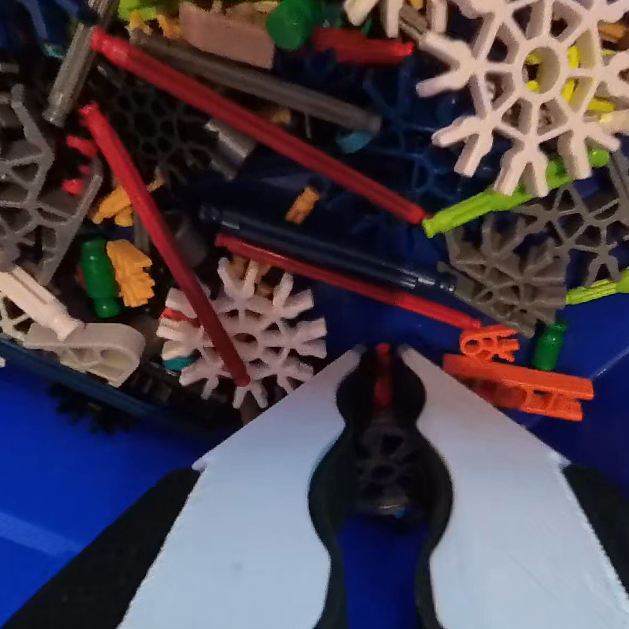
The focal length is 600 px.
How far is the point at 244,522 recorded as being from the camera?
83 mm

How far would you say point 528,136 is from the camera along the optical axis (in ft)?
0.336

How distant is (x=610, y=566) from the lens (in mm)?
69

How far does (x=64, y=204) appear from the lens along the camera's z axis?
12.3 cm

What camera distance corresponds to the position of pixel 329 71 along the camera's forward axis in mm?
112

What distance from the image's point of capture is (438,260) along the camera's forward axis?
13.4 centimetres

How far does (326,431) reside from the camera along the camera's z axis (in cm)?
10.2

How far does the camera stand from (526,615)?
0.064 metres

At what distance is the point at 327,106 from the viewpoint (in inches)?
4.27
